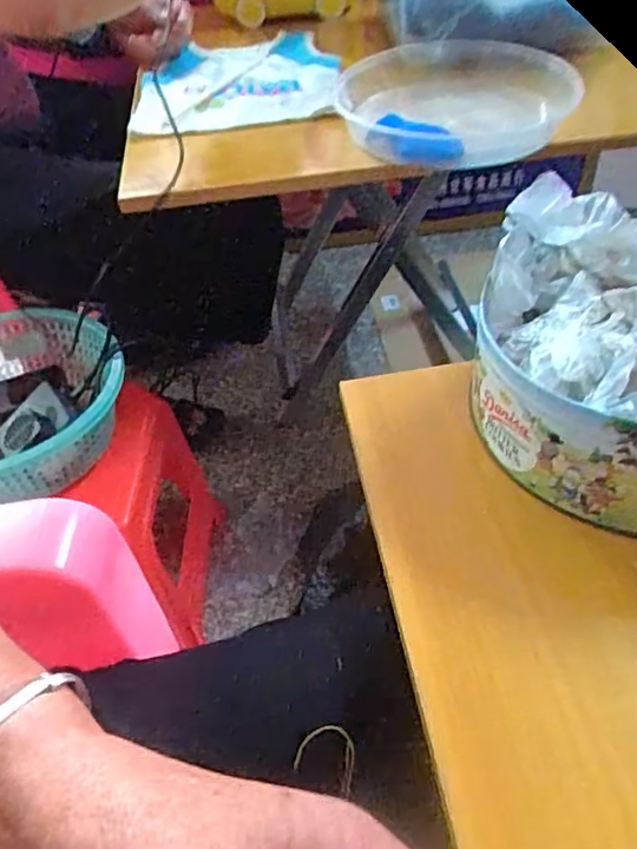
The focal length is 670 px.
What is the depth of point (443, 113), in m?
0.666
